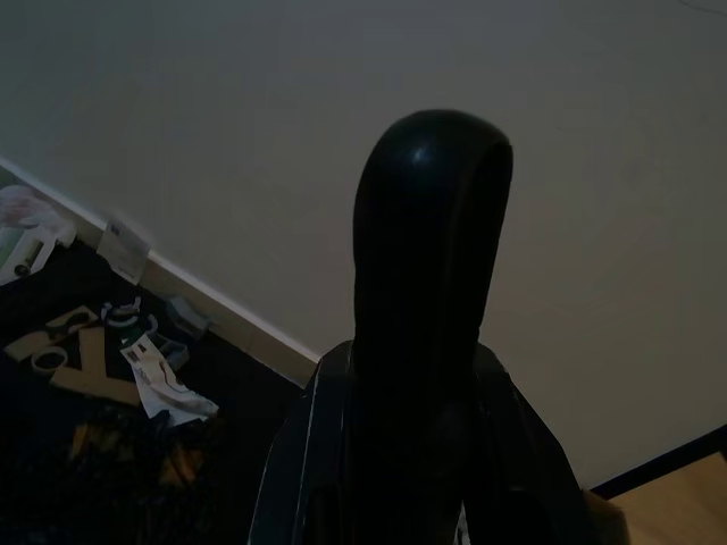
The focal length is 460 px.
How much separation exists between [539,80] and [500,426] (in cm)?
43.0

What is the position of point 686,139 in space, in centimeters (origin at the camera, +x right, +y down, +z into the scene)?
(28.7, -10.9, 40.8)

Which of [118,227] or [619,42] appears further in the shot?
[118,227]

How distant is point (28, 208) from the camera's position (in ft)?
2.571

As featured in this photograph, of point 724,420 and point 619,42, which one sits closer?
point 619,42

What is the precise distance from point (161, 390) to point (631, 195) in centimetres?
67.4

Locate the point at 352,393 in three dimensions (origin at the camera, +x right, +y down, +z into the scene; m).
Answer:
(-0.002, 0.021, 0.075)

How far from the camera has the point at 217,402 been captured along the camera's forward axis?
2.446 feet

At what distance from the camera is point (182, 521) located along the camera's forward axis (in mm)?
610

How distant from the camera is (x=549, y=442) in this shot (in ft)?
0.221

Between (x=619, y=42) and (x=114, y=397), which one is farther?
(x=114, y=397)

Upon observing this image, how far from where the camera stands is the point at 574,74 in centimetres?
41.3

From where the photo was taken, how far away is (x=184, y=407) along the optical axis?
703 millimetres

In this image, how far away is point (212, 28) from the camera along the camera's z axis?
52.4 cm

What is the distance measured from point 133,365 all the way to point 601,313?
657 millimetres

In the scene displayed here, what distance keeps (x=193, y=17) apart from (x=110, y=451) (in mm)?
569

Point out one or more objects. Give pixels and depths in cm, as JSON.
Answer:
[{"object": "black handle", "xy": [426, 308], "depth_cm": 6.4}]

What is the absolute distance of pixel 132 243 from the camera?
78.4 cm
